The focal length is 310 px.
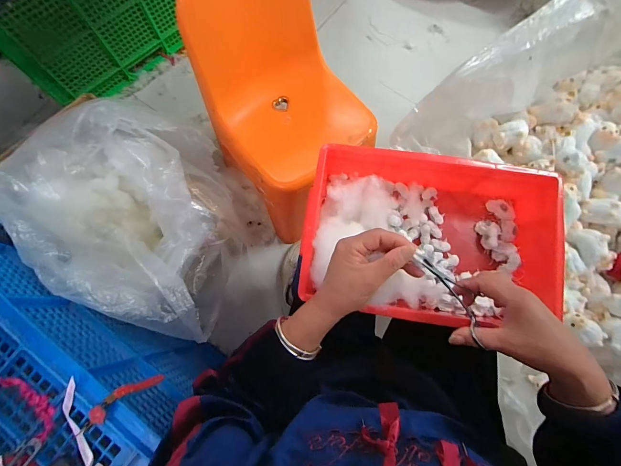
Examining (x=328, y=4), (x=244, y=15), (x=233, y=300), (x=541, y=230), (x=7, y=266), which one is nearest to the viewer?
(x=541, y=230)

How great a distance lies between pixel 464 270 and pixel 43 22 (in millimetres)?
1216

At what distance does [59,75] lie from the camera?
0.96 metres

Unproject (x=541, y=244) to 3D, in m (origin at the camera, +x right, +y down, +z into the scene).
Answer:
(0.346, 0.017, 0.464)

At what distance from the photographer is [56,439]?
0.40m

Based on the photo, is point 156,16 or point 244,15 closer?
point 244,15

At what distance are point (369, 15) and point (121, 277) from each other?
1267 mm

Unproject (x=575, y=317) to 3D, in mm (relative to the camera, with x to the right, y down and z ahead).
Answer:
(677, 217, 793)

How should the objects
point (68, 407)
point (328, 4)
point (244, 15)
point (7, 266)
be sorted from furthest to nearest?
1. point (328, 4)
2. point (244, 15)
3. point (7, 266)
4. point (68, 407)

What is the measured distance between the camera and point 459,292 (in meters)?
0.39

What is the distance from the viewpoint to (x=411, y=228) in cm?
52.9

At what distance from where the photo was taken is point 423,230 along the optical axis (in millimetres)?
525

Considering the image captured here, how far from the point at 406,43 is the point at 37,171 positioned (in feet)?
4.13

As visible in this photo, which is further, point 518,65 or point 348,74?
point 348,74

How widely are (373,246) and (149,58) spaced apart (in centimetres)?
120.5

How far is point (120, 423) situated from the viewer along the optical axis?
40.4cm

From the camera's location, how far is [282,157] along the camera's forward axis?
813mm

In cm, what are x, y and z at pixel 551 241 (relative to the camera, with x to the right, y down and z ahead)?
(35.0, 1.2, 45.0)

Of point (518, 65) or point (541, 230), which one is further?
point (518, 65)

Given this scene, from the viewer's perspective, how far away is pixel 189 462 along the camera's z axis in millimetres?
283

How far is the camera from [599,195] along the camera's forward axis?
0.86 metres

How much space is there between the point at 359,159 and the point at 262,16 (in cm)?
42.3

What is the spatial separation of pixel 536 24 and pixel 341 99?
42.1 centimetres
